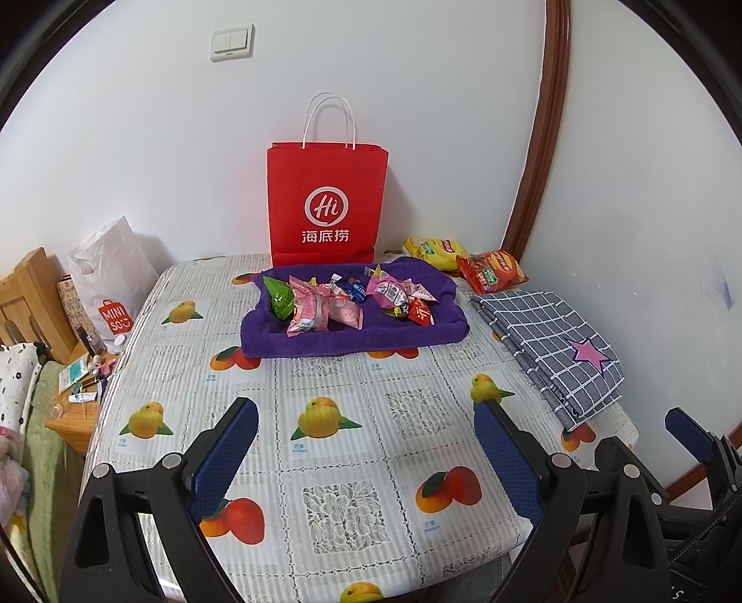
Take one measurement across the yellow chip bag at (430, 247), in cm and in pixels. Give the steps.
Physical size: about 12.9 cm
Edges: (409, 238), (456, 259)
Size in the image = sqrt((456 - 409)^2 + (259 - 238)^2) = 51 px
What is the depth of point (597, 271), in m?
0.530
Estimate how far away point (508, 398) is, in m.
0.388
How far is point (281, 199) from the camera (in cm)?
48.8
